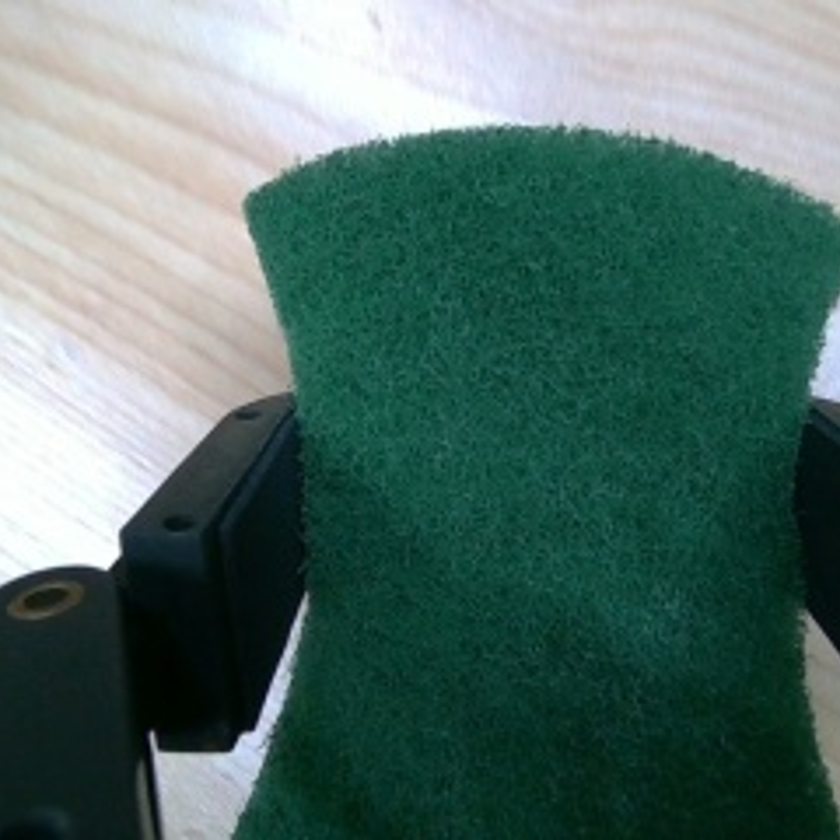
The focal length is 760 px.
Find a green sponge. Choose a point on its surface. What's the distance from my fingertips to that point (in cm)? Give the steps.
Where the fingertips would meet: pixel (545, 463), depth ≈ 11.2 cm
Green sponge: pixel (554, 288), depth ≈ 8.0 cm
Forward = object depth - fingertip depth = 8.0 - 11.2 = -3.2 cm
Right of the fingertips ≈ -0.2 cm
Down from the fingertips ≈ -2.0 cm
Straight-line distance = sqrt(forward^2 + right^2 + down^2) = sqrt((-3.2)^2 + (-0.2)^2 + (-2.0)^2) = 3.8 cm
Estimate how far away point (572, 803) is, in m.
0.081
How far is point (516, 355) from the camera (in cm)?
8.1
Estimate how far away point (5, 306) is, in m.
0.126
